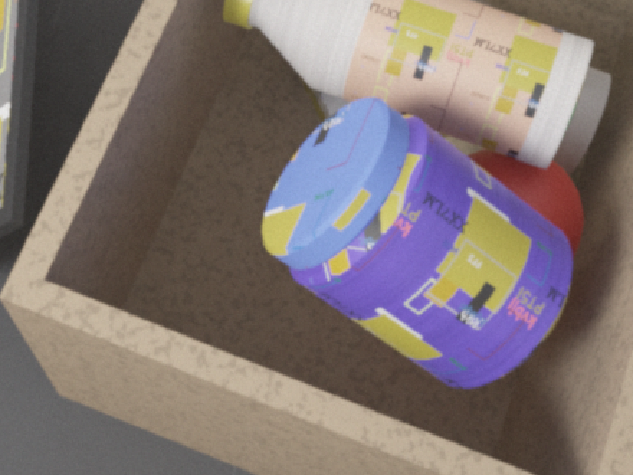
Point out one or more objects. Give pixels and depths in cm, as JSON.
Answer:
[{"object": "jar", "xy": [419, 245], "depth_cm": 46.6}, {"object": "bottle", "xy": [420, 53], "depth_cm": 53.9}]

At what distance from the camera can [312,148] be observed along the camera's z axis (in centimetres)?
51.3

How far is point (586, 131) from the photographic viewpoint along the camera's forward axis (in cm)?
66.1

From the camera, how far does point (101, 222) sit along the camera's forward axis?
535 mm

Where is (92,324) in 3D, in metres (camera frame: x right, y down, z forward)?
(-0.090, 0.035, 0.464)

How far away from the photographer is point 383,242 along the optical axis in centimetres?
46.1

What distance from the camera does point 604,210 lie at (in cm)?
63.3

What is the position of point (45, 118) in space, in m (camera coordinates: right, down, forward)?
(-0.171, -0.075, 0.722)

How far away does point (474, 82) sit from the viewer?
538mm

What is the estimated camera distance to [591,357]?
543 millimetres

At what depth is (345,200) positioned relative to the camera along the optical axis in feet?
1.498
